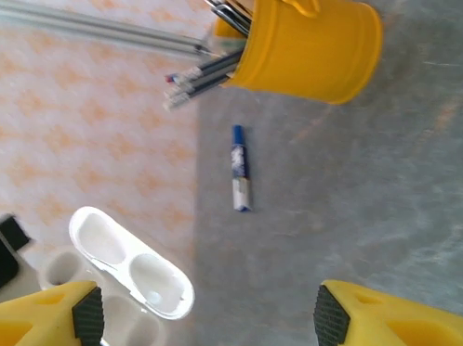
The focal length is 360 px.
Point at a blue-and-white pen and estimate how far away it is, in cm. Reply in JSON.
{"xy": [242, 190], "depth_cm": 49.5}
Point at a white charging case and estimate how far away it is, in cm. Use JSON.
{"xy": [134, 339], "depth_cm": 13.3}
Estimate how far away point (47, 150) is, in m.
0.734
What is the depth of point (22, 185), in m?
0.706
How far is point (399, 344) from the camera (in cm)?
6.1
